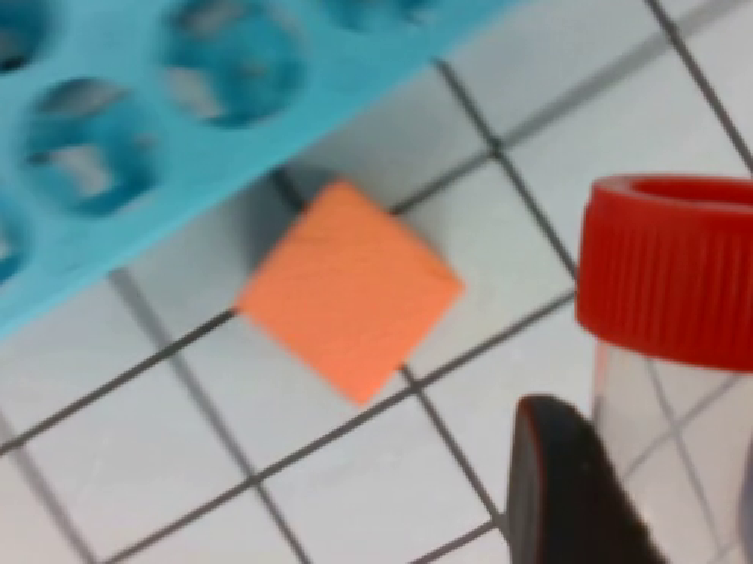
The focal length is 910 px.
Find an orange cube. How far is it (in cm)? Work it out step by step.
Pixel: (351, 290)
Edge pixels: (282, 239), (417, 344)
Size in the image = √((417 − 282)² + (344 − 239)²) = 171 px
Real size ≈ 3.6 cm
Distance = focal length × real size ÷ size in the image = 910 × 3.6 ÷ 171 = 19.2 cm
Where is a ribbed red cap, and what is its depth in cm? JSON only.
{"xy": [686, 278], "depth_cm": 9.0}
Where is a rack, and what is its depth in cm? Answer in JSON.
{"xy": [110, 28], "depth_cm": 17.2}
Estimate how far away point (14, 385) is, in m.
0.23
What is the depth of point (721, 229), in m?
0.09
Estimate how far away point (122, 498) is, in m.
0.23
